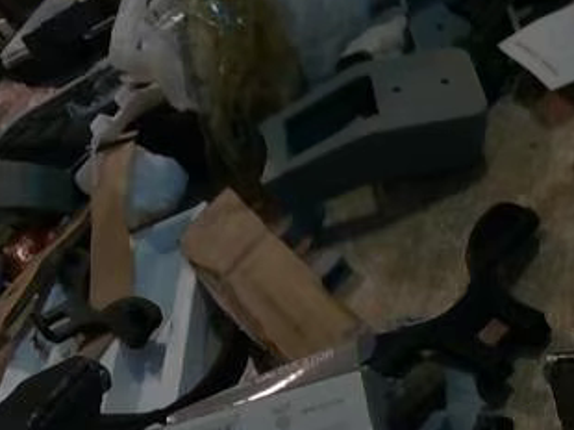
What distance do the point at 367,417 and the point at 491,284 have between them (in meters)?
0.069

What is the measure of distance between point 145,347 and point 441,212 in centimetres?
14.0

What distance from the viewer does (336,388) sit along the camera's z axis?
8.89 inches

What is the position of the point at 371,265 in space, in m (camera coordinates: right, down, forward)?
(0.035, 0.021, 0.312)

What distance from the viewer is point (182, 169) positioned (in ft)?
1.354

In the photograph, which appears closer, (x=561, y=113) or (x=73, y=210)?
(x=561, y=113)

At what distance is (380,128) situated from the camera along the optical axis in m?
0.318

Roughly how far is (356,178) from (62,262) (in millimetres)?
174

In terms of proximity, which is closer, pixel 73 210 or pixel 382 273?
pixel 382 273

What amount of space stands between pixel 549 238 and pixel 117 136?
0.775 feet

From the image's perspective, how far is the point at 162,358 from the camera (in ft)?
1.042

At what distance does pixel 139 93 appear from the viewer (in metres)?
0.408

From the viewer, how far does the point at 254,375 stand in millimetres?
294

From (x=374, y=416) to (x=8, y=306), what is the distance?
9.44 inches

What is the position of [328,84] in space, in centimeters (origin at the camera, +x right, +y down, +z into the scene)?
(1.9, -5.9, 35.2)

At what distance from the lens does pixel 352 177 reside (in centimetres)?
33.4

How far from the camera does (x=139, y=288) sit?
1.191ft

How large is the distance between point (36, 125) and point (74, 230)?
117 mm

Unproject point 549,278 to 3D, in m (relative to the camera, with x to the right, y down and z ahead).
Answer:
(0.091, 0.022, 0.262)

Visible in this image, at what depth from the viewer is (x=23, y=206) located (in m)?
0.459

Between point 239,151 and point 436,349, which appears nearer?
point 436,349
